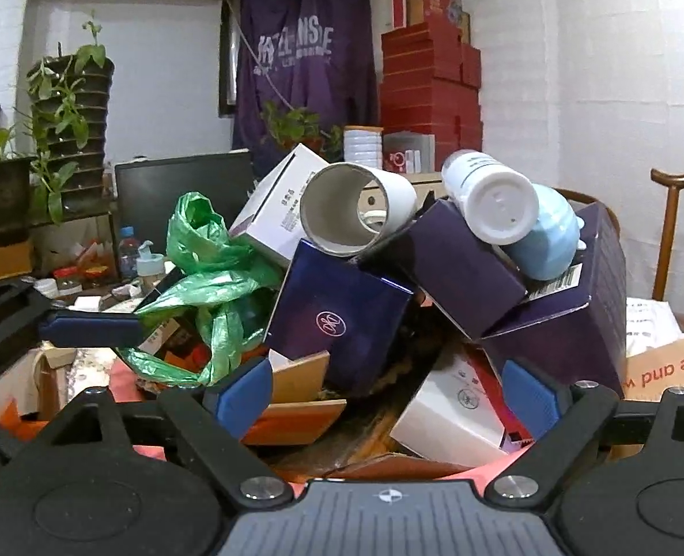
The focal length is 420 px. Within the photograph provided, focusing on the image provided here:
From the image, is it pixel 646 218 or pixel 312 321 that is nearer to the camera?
pixel 312 321

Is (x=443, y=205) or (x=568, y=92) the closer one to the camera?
(x=443, y=205)

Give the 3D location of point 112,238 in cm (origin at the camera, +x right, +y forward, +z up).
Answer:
(-53.7, 90.0, 8.3)

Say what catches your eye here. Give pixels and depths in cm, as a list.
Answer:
- dark blue box (337, 318): 20.0 cm
- white tube (355, 208): 19.1 cm
- white bottle (493, 203): 17.7 cm

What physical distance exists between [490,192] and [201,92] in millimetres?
1776

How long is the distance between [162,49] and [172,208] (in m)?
0.760

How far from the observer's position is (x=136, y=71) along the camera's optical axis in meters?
1.444

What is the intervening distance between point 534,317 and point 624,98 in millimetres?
1413

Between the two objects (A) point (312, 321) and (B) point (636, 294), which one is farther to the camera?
(B) point (636, 294)

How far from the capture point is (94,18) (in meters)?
1.258

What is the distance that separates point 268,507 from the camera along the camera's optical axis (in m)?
0.055

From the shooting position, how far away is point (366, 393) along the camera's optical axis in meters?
0.207

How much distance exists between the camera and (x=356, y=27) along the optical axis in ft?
5.876

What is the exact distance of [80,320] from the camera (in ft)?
0.607

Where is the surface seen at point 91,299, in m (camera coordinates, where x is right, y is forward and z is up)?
(-0.424, 0.639, -0.041)

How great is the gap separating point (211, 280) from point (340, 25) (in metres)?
1.899

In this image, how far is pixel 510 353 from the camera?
0.189 meters

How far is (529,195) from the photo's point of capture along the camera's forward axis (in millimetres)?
174
